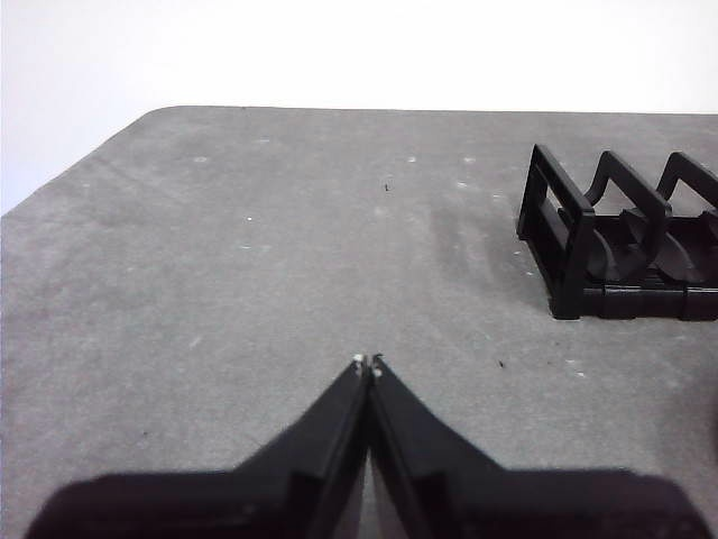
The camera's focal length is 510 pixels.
In this photo, of the spot at (650, 389) and the spot at (101, 112), the more distant one is the spot at (101, 112).
In this photo, of the spot at (35, 428) and the spot at (386, 124), the more distant one is the spot at (386, 124).
In this photo, of the spot at (176, 293) and the spot at (568, 465), the more distant one is the spot at (176, 293).
The spot at (605, 383) appears at a camera distance of 0.289 m.
As the crow flies, the spot at (650, 389) to the spot at (568, 465) is 0.079 m.
Measured in 3D, the distance from the spot at (605, 383) to the spot at (35, 428) is 0.305 m.
